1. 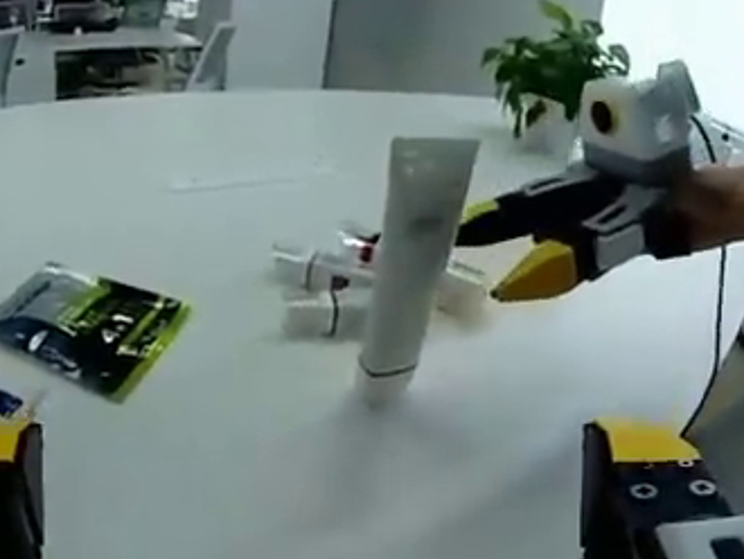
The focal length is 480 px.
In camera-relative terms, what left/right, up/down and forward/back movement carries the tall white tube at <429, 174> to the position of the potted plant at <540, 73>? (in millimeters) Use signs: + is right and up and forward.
(444, 298, 714)
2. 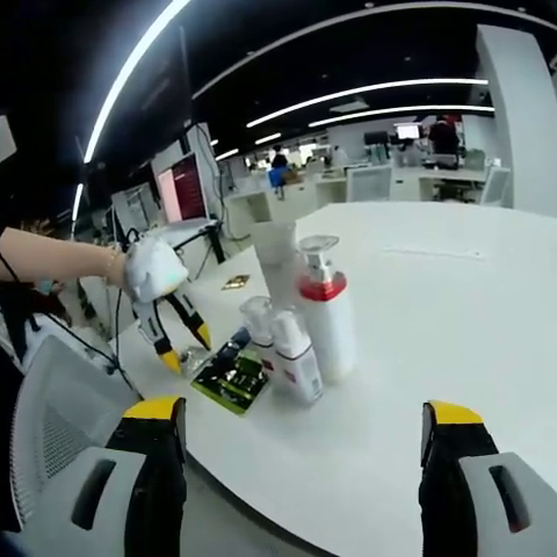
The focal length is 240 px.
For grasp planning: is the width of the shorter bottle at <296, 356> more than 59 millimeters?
no
